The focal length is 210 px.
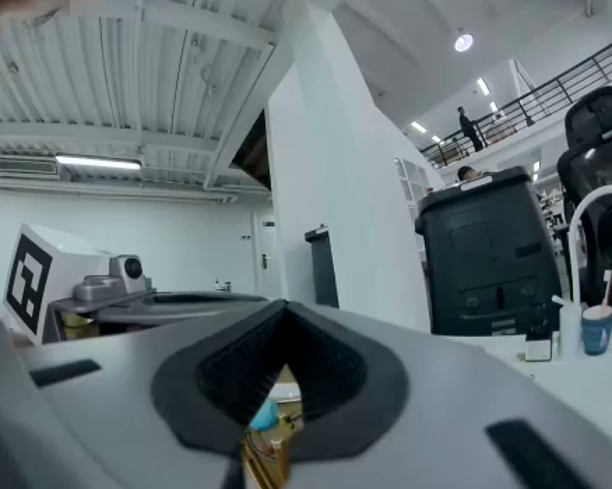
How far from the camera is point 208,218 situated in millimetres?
3738

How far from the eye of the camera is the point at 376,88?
4222 mm

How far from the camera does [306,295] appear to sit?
4.857ft

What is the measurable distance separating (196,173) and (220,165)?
0.796 meters

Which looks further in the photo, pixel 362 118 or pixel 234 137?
pixel 234 137

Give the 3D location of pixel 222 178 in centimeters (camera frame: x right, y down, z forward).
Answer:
(-140.6, -108.7, 327.5)

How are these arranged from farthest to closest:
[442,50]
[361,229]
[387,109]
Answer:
1. [387,109]
2. [442,50]
3. [361,229]

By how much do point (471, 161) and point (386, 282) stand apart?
546.3 centimetres

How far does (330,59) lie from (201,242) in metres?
3.657

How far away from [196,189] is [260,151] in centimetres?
168.9

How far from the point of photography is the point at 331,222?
0.747 meters

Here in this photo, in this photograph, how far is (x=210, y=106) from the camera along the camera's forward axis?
1.819 metres

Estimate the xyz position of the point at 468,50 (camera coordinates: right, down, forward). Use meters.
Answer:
(3.891, -4.171, 2.903)

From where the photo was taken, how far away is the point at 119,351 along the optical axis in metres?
0.056

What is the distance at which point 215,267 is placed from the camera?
370.6 centimetres

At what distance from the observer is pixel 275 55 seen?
3.773 feet

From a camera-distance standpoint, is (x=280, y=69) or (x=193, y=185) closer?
(x=280, y=69)

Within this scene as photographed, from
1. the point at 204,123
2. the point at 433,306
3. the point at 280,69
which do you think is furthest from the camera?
the point at 204,123

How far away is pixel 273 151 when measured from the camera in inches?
62.35

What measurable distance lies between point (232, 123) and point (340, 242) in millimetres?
1910

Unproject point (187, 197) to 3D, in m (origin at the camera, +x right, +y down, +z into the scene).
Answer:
(-2.158, -0.795, 3.468)

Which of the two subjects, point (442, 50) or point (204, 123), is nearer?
point (204, 123)

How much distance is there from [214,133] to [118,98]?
120.3 centimetres
